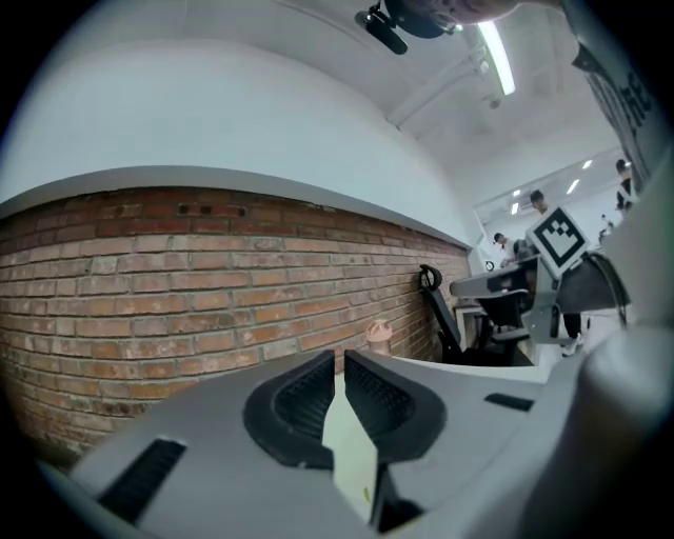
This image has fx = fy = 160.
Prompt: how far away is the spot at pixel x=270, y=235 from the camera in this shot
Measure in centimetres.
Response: 52 centimetres

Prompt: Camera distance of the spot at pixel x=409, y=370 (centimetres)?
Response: 7 centimetres

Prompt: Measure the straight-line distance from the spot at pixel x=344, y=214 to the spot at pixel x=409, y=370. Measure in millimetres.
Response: 752 millimetres

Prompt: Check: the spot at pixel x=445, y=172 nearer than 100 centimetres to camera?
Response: no

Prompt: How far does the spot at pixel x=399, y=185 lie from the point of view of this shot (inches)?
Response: 36 inches

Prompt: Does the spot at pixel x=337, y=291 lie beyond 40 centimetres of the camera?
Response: yes

